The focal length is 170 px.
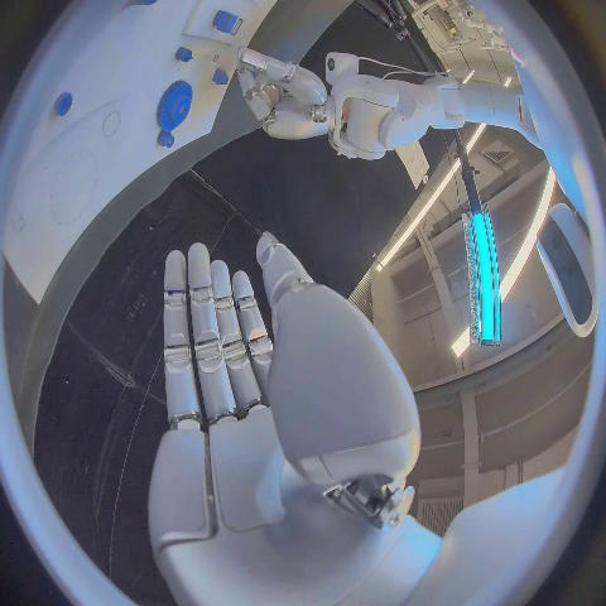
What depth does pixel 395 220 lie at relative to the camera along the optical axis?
1.065 metres

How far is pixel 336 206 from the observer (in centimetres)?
96.7

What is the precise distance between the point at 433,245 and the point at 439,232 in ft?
1.030

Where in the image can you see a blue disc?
(173, 101)

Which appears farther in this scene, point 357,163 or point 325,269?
point 325,269

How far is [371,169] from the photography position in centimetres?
89.1

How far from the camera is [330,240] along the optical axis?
1053 mm

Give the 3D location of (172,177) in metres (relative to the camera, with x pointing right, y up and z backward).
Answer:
(-0.256, 0.205, -0.257)

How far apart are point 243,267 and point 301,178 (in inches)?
20.19

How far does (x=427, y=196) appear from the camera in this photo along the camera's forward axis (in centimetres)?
185.5

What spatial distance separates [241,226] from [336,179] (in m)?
0.597

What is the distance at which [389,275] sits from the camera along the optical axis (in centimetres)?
264.9

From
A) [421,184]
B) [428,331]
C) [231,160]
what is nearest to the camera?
[231,160]

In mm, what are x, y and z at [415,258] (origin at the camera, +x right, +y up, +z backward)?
(2023, 604, -2453)

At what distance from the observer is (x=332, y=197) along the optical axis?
94.0 centimetres

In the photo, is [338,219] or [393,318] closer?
[338,219]

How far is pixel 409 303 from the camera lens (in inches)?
96.80

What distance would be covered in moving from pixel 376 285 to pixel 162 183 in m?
2.335
